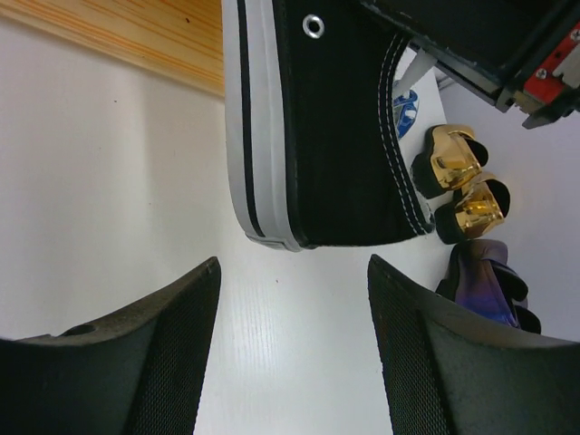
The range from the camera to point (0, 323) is 20.5 cm.
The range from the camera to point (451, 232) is 61.3 cm.
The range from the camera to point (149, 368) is 7.9 cm.
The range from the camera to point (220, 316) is 30.2 cm.
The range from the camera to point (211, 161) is 33.8 cm.
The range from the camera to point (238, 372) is 30.0 cm.
